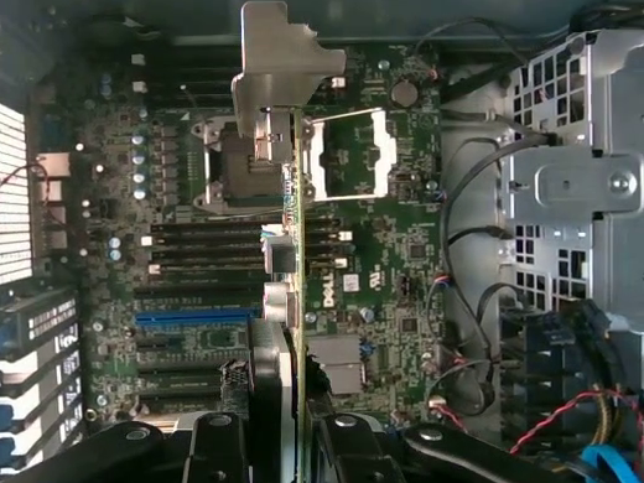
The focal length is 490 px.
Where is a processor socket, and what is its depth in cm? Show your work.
Pixel: (248, 178)
Edge pixels: (235, 120), (238, 213)
Span in the image = sqrt((238 - 235)**2 + (213 - 120)**2) = 93 px
Actual span ~ 7.1 cm
Depth = focal length * actual span / span in the image = 490 * 7.1 / 93 = 37.4 cm
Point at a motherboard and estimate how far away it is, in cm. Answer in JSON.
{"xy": [389, 270], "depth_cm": 38.3}
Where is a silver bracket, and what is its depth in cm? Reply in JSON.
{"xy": [275, 66], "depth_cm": 12.3}
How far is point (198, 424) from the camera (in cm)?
10.5
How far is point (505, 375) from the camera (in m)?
0.338
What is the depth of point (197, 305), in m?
0.378
